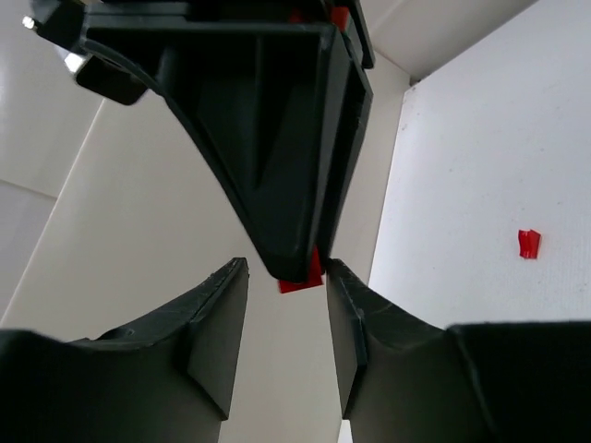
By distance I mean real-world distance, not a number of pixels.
Calculate the distance from point (x=424, y=92) to point (x=496, y=425). A rough figure will do. Answer in a sentence.
=> It's about 84 cm.
camera to point (x=576, y=17) distance pls
A rough figure will do. Answer in a sentence.
=> It's about 51 cm away.
whats closer to the camera point (x=349, y=351) or point (x=496, y=425)
Answer in a sentence.
=> Point (x=496, y=425) is closer.
Please tell me the depth of point (x=240, y=427) as seen from the camera. A rough figure will do. Tell me briefly.
=> Close to 55 cm.
Estimate how far from the lens point (x=424, y=92) is. A rough figure will do. Tell me briefly.
=> Close to 77 cm.
What's the range from the camera to point (x=465, y=188)? A rough figure will do. Tell me briefly.
=> Somewhere near 57 cm.
How far back from the lens is point (x=322, y=313)? A rough figure will do. Tell me briefly.
=> Approximately 65 cm.
If you measured straight from point (x=465, y=188) to point (x=240, y=427) with a ruler, what would you get? A rough figure will do. Answer in a sentence.
=> It's about 51 cm.
